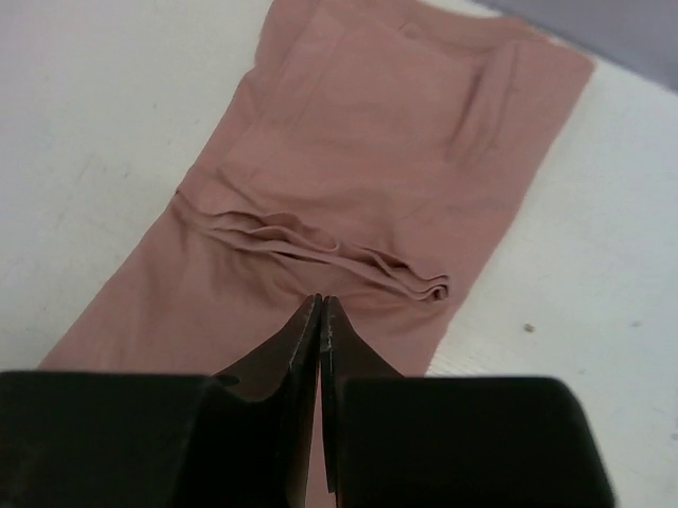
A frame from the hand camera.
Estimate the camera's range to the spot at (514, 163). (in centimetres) 29.8 cm
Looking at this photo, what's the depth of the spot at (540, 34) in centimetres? 32.6 cm
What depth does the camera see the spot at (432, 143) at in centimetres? 30.7 cm
